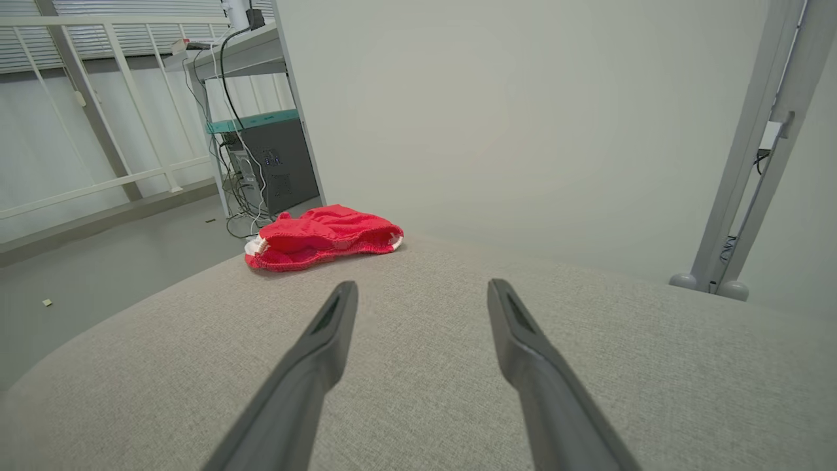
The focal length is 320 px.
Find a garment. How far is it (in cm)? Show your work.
Position in the image: (335, 231)
Endpoints: (245, 248), (395, 225)
Size in pixels = √((395 - 245)² + (248 - 225)²) = 152 px
Physical size ≈ 22.0 cm
Depth = focal length · physical size / size in pixels = 320 · 22.0 / 152 = 46.3 cm
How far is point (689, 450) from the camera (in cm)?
17.3
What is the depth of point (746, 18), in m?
0.38
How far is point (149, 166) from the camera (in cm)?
198.3
